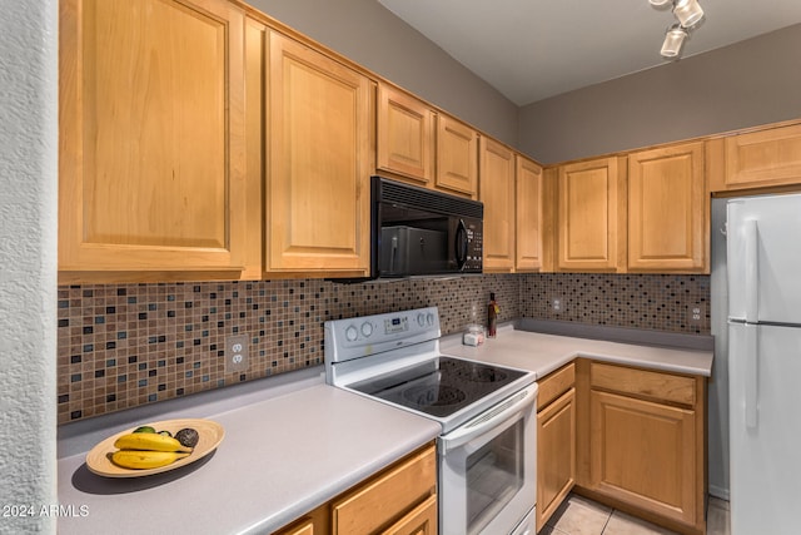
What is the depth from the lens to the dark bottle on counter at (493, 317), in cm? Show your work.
Opposite edges: (493, 292), (492, 337)
Actual size across the line of sight ≈ 31.5 cm
Apparent size = sqrt((493 - 492)^2 + (337 - 292)^2) = 45 px
Focal length ≈ 380 px
Distance from the camera = focal length * actual size / apparent size = 380 * 31.5 / 45 = 266.0 cm
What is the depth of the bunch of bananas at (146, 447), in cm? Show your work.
Opposite edges: (109, 455), (192, 448)
Actual size across the line of sight ≈ 20.0 cm
Apparent size = sqrt((192 - 109)^2 + (455 - 448)^2) = 83 px
Distance from the camera = focal length * actual size / apparent size = 380 * 20.0 / 83 = 91.6 cm
